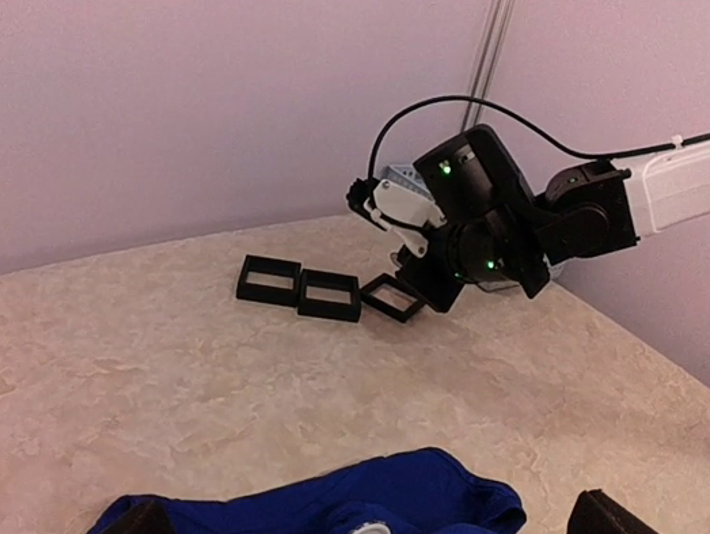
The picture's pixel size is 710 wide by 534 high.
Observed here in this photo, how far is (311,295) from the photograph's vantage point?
559 millimetres

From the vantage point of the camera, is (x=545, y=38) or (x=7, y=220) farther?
(x=545, y=38)

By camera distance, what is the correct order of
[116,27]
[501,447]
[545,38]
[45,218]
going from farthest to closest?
[545,38]
[45,218]
[116,27]
[501,447]

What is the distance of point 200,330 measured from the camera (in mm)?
463

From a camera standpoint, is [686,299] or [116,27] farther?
[686,299]

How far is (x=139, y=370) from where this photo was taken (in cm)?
39.6

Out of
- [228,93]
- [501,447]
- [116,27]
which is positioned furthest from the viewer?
[228,93]

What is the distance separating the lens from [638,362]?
0.580 metres

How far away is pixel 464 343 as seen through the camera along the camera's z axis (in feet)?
1.779

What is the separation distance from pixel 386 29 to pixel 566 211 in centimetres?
48.0

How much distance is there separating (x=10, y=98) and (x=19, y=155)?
67 mm

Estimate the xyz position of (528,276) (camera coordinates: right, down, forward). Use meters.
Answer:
(0.138, 0.007, 0.363)

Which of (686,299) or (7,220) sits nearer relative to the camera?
(7,220)

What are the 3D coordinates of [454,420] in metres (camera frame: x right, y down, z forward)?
(0.093, 0.144, 0.425)

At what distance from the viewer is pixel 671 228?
636 millimetres

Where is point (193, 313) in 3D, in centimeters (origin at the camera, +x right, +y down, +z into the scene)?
(-17.2, 4.8, 48.5)

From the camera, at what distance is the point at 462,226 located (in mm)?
366

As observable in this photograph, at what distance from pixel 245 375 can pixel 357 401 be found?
0.350 feet

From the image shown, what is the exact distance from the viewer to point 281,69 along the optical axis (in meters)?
0.599

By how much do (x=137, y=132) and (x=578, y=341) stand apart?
0.631 metres

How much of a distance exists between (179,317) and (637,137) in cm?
70.8

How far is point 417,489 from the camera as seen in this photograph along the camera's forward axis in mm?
334

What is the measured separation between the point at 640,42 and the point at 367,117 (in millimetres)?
468
